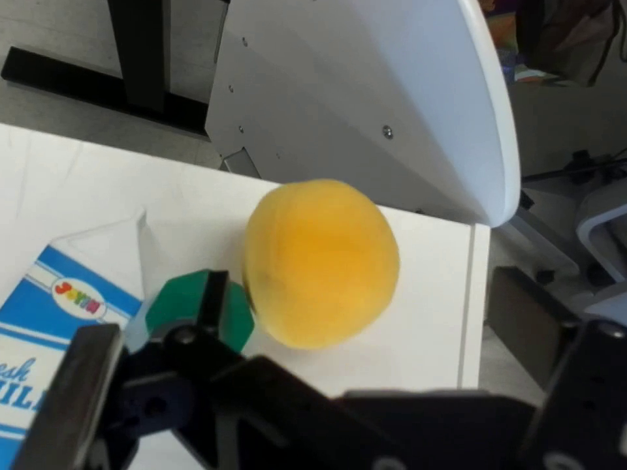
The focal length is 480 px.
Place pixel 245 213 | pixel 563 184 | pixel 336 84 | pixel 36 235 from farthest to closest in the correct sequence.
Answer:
pixel 563 184, pixel 336 84, pixel 245 213, pixel 36 235

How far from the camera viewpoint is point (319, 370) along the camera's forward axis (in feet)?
0.765

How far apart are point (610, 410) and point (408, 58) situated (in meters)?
0.216

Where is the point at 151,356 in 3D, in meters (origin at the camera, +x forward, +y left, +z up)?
(0.113, 0.039, -0.029)

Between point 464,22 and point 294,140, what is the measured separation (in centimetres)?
24.0

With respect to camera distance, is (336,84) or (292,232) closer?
(292,232)

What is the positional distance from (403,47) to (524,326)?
172 millimetres

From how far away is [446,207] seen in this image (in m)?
0.297

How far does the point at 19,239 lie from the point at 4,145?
43 millimetres

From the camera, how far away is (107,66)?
3.316ft

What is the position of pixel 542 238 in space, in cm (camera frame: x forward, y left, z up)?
(117.2, -53.5, -0.8)

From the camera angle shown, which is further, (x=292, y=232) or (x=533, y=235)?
(x=533, y=235)

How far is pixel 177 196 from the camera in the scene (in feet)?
0.736

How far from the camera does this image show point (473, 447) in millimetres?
87

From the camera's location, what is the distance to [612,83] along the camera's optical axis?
1513mm

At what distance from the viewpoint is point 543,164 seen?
1.401 metres

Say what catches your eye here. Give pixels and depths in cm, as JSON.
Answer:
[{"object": "cabinet", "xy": [427, 294], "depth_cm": 25.5}, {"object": "orange ball", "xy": [321, 261], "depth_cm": 16.3}]

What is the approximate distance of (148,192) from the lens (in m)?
0.220
